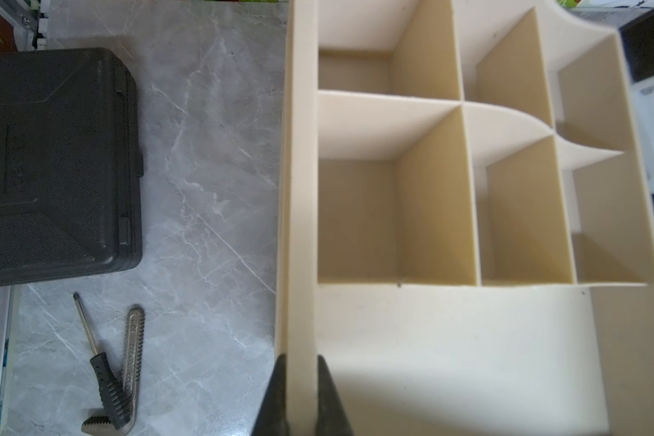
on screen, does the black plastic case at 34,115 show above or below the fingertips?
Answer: above
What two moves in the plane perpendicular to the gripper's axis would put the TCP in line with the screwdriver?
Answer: 7.5 inches left, then 8.2 inches down
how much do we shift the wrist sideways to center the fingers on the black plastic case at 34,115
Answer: 10.8 inches left
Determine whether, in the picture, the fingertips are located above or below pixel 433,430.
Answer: above
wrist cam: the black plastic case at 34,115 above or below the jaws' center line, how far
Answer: 1.5 inches up
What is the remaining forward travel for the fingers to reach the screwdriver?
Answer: 4.8 inches
